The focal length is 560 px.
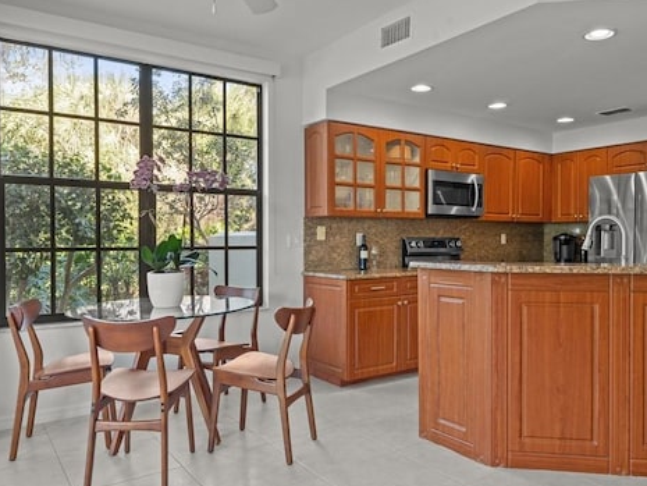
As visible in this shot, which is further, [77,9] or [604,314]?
[77,9]

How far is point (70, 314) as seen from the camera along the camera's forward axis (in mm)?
3009

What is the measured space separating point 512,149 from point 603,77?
1822 millimetres

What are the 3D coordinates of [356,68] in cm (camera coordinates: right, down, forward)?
(25, -128, 416)

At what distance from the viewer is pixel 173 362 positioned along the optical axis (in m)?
4.31

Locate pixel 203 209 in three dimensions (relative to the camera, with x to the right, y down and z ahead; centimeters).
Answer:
(-92, -26, 440)

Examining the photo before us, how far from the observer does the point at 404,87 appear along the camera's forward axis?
445 centimetres

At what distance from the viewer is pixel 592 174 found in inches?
231

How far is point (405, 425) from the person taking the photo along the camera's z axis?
343cm

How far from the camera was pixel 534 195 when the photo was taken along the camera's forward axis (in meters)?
6.11

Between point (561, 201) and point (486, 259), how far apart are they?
1.06 m

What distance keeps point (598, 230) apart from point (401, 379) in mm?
2621

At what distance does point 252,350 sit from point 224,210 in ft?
4.01

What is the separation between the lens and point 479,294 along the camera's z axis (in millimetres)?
2813

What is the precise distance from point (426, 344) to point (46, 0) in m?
3.21

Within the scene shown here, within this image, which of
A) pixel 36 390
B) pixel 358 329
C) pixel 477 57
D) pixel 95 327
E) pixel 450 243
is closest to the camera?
pixel 95 327

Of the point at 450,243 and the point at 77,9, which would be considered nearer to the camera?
the point at 77,9

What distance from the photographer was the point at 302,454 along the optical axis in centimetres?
297

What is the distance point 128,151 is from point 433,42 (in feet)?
7.31

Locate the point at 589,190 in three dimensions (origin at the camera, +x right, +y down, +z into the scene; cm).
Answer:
(277, -55, 575)

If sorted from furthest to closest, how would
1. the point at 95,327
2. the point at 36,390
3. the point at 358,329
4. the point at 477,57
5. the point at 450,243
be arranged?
the point at 450,243
the point at 358,329
the point at 477,57
the point at 36,390
the point at 95,327

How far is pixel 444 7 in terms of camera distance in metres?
3.34
